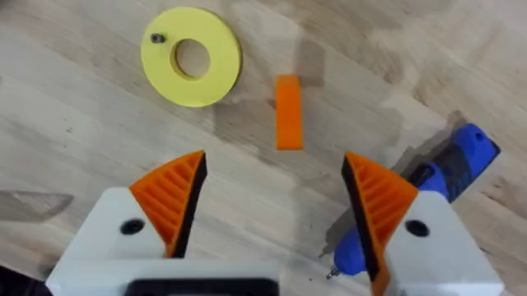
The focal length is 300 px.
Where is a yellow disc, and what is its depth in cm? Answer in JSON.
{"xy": [191, 56], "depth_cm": 28.4}
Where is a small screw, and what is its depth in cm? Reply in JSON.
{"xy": [155, 37], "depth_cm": 25.6}
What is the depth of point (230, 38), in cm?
26.3
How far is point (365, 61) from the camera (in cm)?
28.3
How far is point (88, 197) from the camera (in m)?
0.35
